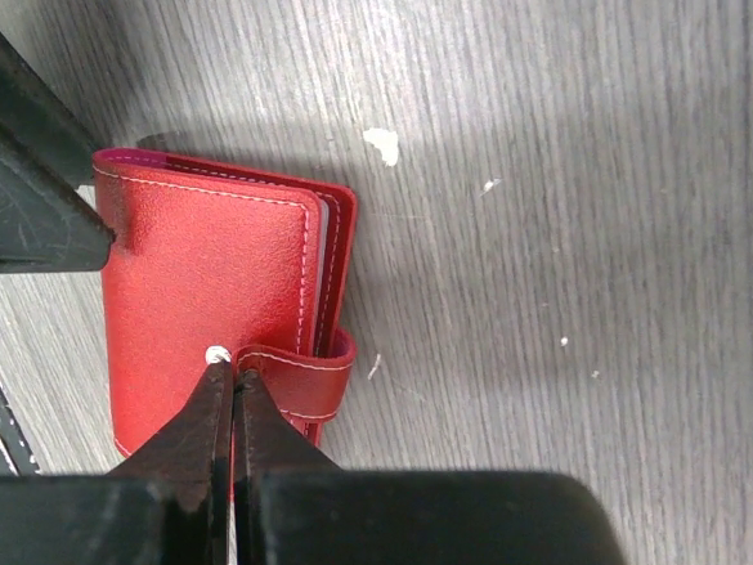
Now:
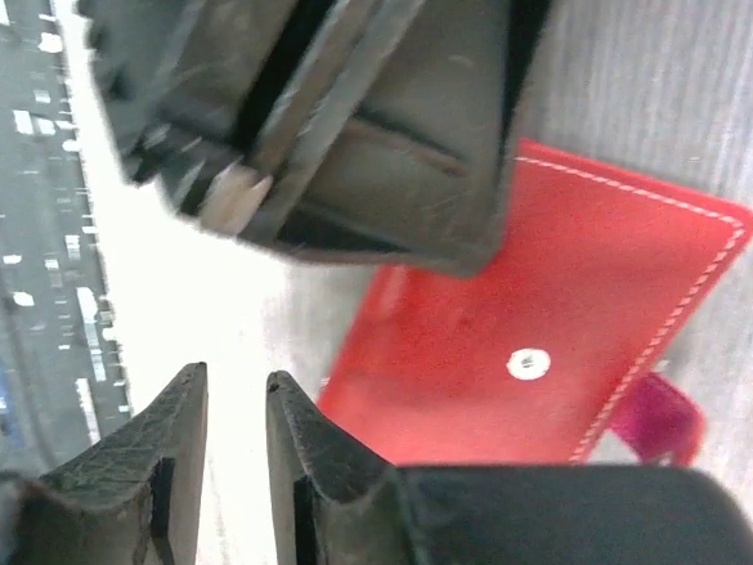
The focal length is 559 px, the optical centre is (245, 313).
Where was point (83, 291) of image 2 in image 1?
out of view
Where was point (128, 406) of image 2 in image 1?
[24, 440]
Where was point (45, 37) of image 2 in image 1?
out of view
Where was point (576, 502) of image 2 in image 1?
on the gripper
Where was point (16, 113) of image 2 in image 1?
out of view
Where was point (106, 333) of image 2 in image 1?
out of view
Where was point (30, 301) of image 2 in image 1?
out of view
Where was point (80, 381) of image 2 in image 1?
out of view
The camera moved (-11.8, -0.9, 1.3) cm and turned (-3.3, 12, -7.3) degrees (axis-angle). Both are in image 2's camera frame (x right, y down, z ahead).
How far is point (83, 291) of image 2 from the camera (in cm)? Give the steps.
Match in image 1: out of view, so can't triangulate
Depth ≈ 21.1 cm
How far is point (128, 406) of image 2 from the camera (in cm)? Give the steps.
Match in image 1: (24, 440)
Lens distortion: small
Corrected for the turn = (24, 440) rotated by (3.3, -12, 7.3) degrees = (-137, 379)
Parallax in x = -137 - 128 = -265 px
Pixels from centre = -137 - 245 = -382 px
Depth = (focal length * move right - pixels from centre * move ahead) / parallax = (559 * (-11.8) - (-382) * 1.3) / (-265) = (-6596.2 - (-496.6)) / (-265) = -6099.6 / (-265) = 23.0 cm
